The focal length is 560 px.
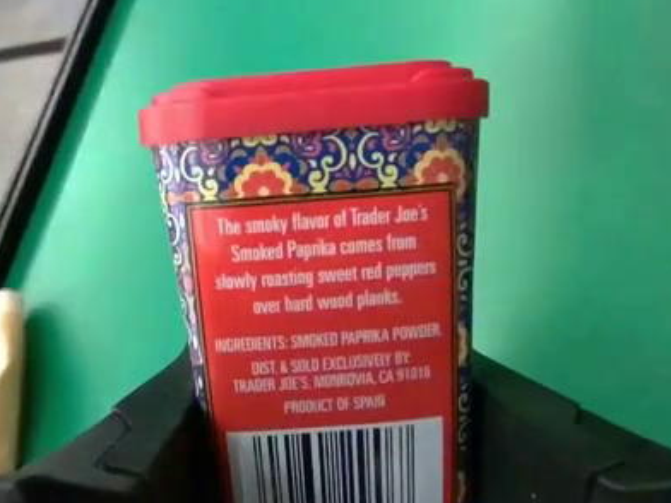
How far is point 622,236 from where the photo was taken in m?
0.262

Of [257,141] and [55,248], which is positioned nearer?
[257,141]

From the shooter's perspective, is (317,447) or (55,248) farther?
(55,248)

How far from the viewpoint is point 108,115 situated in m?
0.440

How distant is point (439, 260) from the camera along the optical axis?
72 mm

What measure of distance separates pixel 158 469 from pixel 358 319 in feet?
0.099

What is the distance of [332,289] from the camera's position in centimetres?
7.1

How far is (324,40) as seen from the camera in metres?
0.376

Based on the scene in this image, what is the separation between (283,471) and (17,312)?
36.8 centimetres

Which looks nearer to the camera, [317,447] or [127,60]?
[317,447]

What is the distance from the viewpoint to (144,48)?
0.452 meters

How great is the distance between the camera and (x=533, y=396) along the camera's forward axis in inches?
3.19

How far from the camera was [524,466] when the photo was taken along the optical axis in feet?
0.236

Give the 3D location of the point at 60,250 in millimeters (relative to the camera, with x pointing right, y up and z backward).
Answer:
(-211, 1, -403)

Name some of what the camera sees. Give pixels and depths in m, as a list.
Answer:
- red-lidded paprika tin (322, 301): 0.071 m

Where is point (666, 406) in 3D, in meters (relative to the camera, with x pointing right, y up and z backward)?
(0.131, -0.062, -0.232)

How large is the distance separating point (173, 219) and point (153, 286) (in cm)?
30.4
